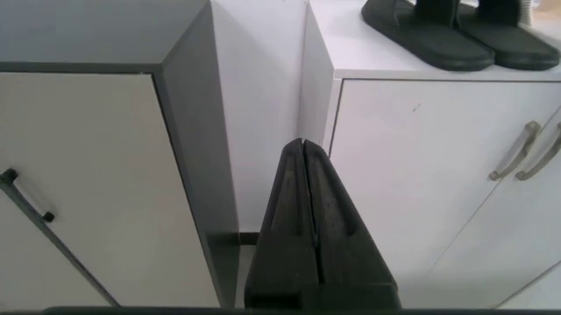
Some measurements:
Q1. Which would the camera see as farther away: the spot at pixel (126, 123) or the white cabinet at pixel (412, 175)? If something is missing from the image, reply n/a.
A1. The white cabinet at pixel (412, 175)

Q2. Which is at less depth: the spot at pixel (516, 108) or the spot at pixel (499, 234)?
A2. The spot at pixel (516, 108)

Q3. I'd like the distance from the camera to the spot at pixel (122, 298).
A3. 53.5 centimeters

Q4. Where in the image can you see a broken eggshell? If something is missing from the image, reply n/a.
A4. n/a

